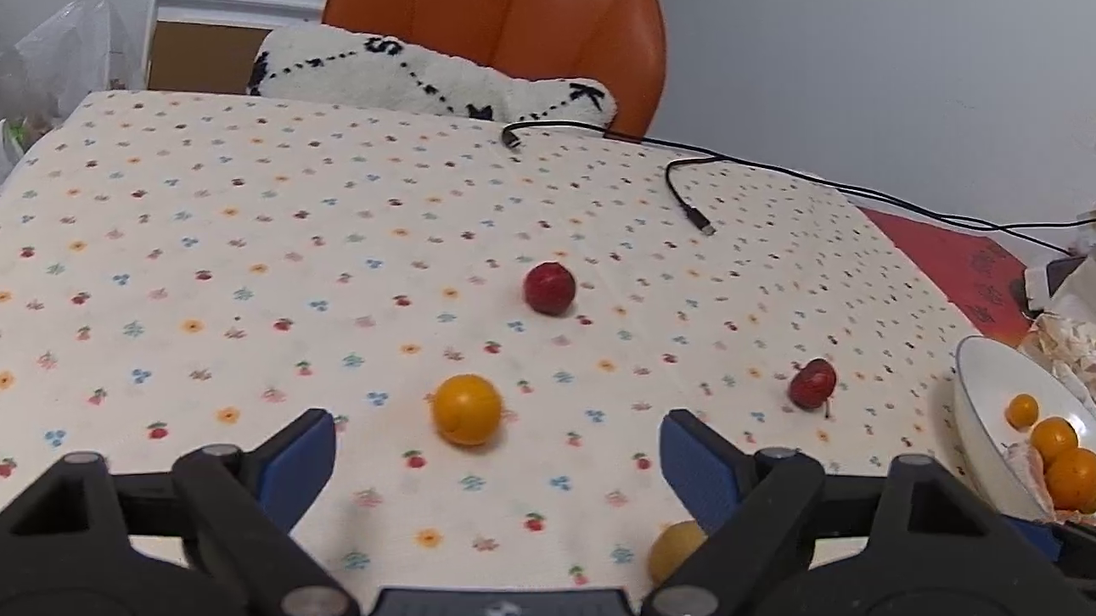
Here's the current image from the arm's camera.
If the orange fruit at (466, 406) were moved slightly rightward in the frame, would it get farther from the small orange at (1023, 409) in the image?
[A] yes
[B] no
[B] no
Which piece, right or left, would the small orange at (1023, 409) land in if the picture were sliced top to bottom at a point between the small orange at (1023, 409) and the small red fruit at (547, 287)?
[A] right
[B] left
[A] right
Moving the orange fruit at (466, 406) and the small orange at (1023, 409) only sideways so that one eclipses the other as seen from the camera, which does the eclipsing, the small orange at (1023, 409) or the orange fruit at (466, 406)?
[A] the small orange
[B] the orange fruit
[B] the orange fruit
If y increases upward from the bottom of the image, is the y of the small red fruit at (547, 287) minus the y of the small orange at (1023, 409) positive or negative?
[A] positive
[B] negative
[A] positive
